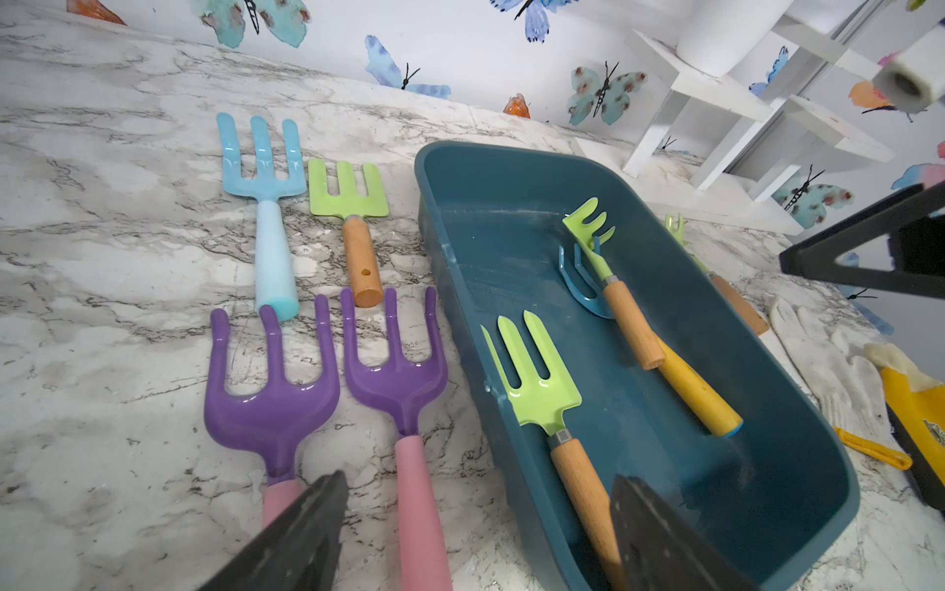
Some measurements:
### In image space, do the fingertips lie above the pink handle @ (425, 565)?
Yes.

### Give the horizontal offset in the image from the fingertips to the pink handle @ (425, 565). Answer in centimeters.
To line the gripper up with the pink handle @ (425, 565), it needs to move 2.6 cm left.

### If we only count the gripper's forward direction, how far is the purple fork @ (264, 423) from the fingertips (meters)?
The purple fork @ (264, 423) lies ahead of the gripper tips, along the gripper axis, by 0.075 m.

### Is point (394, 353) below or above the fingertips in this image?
Point (394, 353) appears above the fingertips in the image.

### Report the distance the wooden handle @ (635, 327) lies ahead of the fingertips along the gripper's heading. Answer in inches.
The gripper's remaining advance to be level with the wooden handle @ (635, 327) is 7.3 in.

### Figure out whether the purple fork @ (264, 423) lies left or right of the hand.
The purple fork @ (264, 423) is positioned to the gripper's left.

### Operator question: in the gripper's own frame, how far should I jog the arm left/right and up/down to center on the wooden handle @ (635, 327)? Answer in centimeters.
The alignment correction needed for the wooden handle @ (635, 327) in the gripper frame is 13.8 cm right and 6.2 cm down.

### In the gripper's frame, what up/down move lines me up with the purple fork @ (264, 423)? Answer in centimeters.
The gripper's vertical error to the purple fork @ (264, 423), expressed in its own frame, is 5.4 cm down.

